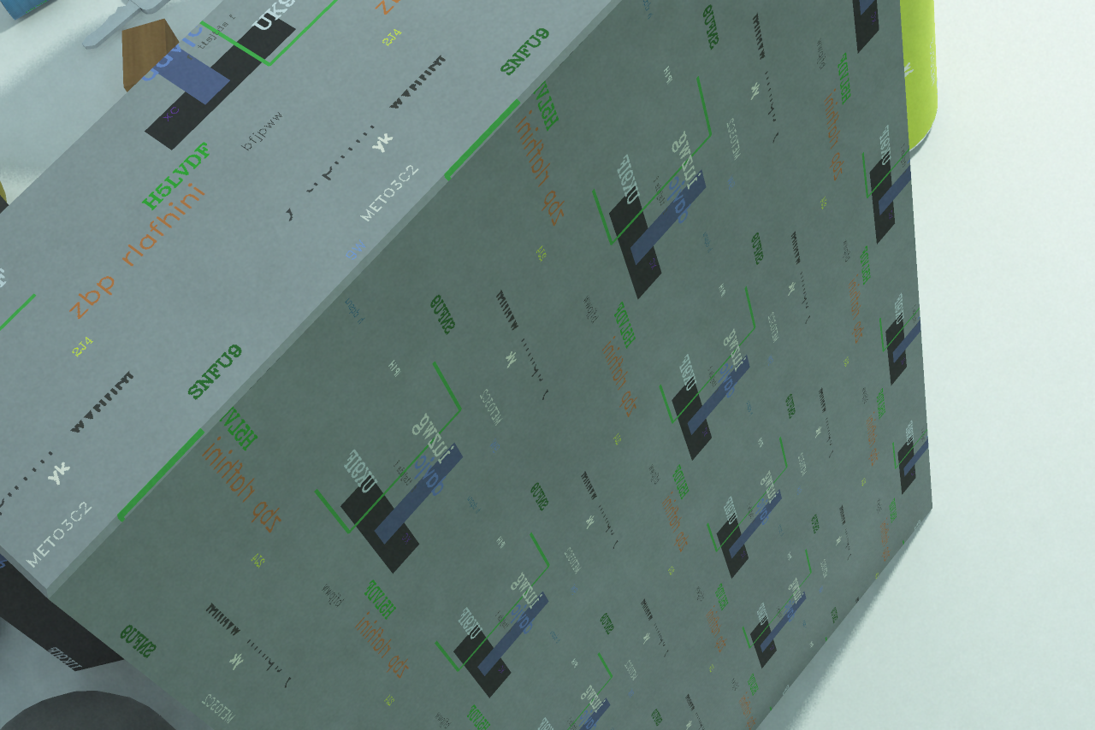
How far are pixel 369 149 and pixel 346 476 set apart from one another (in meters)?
0.051

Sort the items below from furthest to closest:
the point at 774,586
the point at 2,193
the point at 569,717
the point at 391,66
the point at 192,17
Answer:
the point at 192,17 → the point at 2,193 → the point at 774,586 → the point at 569,717 → the point at 391,66

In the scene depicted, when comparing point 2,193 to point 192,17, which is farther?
point 192,17

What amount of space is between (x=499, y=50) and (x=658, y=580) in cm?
16.2

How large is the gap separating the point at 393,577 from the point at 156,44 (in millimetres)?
433

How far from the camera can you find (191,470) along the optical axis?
0.228 meters

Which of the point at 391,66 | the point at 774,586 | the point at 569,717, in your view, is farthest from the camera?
the point at 774,586

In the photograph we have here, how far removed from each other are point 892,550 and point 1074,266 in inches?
4.65

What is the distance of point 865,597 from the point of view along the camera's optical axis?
505mm

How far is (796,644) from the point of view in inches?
18.86

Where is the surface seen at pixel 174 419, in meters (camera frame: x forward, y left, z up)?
(0.228, 0.051, -0.007)

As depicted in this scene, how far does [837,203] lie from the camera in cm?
34.5

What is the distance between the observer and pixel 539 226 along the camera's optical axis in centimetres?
26.3

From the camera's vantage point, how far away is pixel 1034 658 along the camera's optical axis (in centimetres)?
48.5

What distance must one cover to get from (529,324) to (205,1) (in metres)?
0.466

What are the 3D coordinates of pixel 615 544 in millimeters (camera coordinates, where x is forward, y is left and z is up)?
(348, -14, -37)

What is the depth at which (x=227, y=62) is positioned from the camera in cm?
25.9

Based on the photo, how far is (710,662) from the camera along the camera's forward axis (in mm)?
430

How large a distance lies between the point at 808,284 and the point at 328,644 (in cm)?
13.5

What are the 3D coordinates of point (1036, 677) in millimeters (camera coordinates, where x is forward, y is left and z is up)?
(482, -141, -90)

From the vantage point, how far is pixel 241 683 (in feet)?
0.871

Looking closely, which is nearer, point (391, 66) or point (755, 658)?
point (391, 66)
